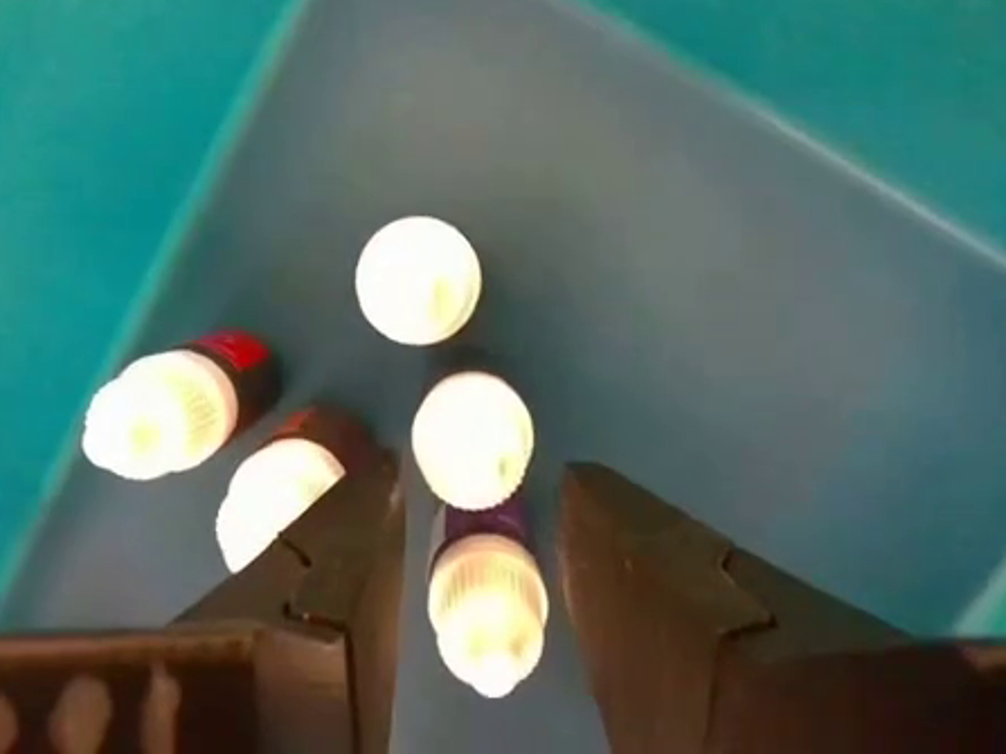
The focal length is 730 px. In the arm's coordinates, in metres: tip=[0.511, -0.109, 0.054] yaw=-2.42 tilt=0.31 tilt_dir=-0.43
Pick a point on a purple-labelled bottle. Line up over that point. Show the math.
Purple-labelled bottle: pixel (484, 597)
Spot straight below the gripper: (489, 483)
Offset right in the image ~ 0.000 m
Offset up in the image ~ -0.013 m
Image right, in the arm's axes = (cos(yaw), sin(yaw)) = (cos(-2.42), sin(-2.42)) = (-0.751, -0.661)
Image up, in the arm's axes = (-sin(yaw), cos(yaw)) = (0.661, -0.751)
Move = offset right * image right + offset up * image up = 0.000 * (-0.751, -0.661) + (-0.013) * (0.661, -0.751) = (-0.009, 0.010) m
Target = tip + move = (0.511, -0.109) + (-0.009, 0.010) = (0.502, -0.099) m
Length of the move = sqrt((-0.009)**2 + 0.010**2) = 0.013 m
Lined up before moving (within 0.02 m)? 0.013 < 0.02, so yes
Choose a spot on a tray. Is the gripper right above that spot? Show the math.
Tray: pixel (867, 304)
Spot straight below the gripper: (489, 483)
Offset right in the image ~ 0.066 m
Offset up in the image ~ 0.027 m
Image right, in the arm's axes = (cos(yaw), sin(yaw)) = (cos(-2.42), sin(-2.42)) = (-0.751, -0.661)
Image up, in the arm's axes = (-sin(yaw), cos(yaw)) = (0.661, -0.751)
Move = offset right * image right + offset up * image up = 0.066 * (-0.751, -0.661) + 0.027 * (0.661, -0.751) = (-0.032, -0.064) m
Target = tip + move = (0.511, -0.109) + (-0.032, -0.064) = (0.479, -0.173) m
Length of the move = sqrt((-0.032)**2 + (-0.064)**2) = 0.072 m
Lined up (within 0.02 m)? 0.072 >= 0.02, so no
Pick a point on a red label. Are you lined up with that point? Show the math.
Red label: pixel (232, 349)
Spot straight below the gripper: (489, 483)
Offset right in the image ~ -0.044 m
Offset up in the image ~ 0.020 m
Image right, in the arm's axes = (cos(yaw), sin(yaw)) = (cos(-2.42), sin(-2.42)) = (-0.751, -0.661)
Image up, in the arm's axes = (-sin(yaw), cos(yaw)) = (0.661, -0.751)
Move = offset right * image right + offset up * image up = -0.044 * (-0.751, -0.661) + 0.020 * (0.661, -0.751) = (0.046, 0.014) m
Target = tip + move = (0.511, -0.109) + (0.046, 0.014) = (0.557, -0.095) m
Length of the move = sqrt(0.046**2 + 0.014**2) = 0.048 m
Lined up (within 0.02 m)? 0.048 >= 0.02, so no
